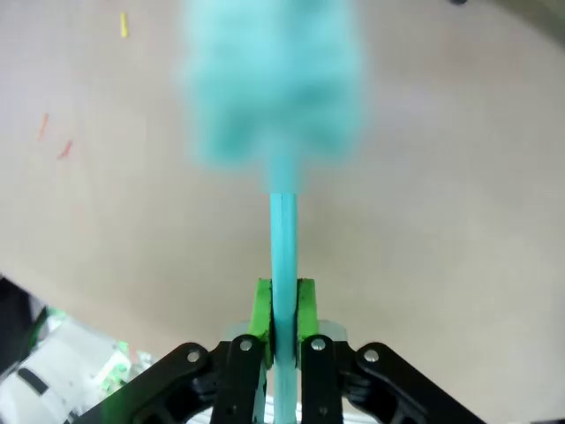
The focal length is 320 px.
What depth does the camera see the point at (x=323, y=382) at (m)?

About 0.082 meters.

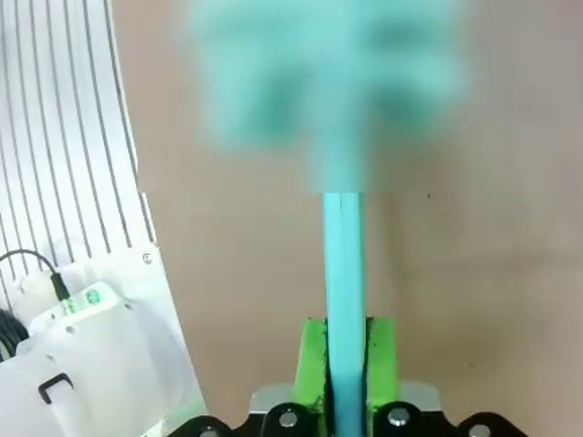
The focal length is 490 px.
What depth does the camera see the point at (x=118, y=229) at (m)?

About 0.504 meters.

